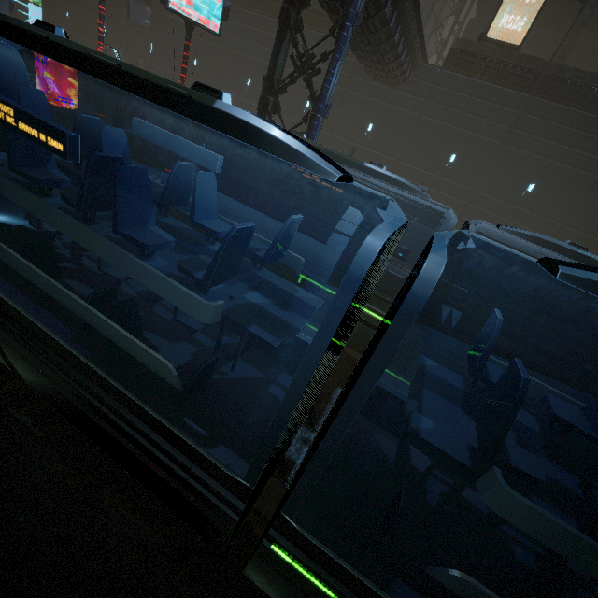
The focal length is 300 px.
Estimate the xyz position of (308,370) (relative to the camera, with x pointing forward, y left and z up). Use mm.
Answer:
(2459, -81, -588)

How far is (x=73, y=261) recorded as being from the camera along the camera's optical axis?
625 cm

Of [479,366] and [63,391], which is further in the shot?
[63,391]

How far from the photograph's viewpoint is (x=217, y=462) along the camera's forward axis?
10.0 ft

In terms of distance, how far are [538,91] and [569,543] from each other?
1030 inches

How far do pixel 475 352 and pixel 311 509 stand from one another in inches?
109

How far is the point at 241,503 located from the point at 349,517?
149 cm

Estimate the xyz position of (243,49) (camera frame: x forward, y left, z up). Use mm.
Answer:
(25344, 4712, 21107)

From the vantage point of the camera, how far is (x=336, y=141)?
24484 mm

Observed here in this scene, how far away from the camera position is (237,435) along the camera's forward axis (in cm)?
418

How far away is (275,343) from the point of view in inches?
124

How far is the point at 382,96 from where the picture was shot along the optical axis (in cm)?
2219

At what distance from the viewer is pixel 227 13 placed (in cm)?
1464

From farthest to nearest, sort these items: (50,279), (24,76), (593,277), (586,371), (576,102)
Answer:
(576,102) > (586,371) > (24,76) > (50,279) > (593,277)

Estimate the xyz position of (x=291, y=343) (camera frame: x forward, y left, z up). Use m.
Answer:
(5.46, 0.15, -0.81)

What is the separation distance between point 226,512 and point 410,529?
7.08 feet

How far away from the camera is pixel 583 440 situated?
7.68 meters

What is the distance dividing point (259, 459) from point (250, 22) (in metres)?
32.6

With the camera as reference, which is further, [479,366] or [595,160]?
[595,160]

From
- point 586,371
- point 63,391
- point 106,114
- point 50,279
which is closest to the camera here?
point 50,279

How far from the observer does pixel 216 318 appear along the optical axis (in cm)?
296

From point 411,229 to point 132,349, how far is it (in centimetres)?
2446

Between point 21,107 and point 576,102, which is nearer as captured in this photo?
point 21,107
